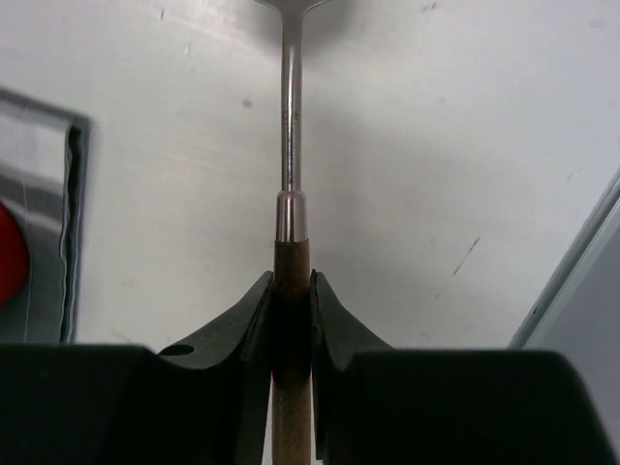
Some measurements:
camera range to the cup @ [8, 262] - 186 mm
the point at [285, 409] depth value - 119 mm
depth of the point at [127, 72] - 173 mm
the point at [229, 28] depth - 166 mm
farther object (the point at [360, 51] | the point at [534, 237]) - The point at [534, 237]
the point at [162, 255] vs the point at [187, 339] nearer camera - The point at [187, 339]
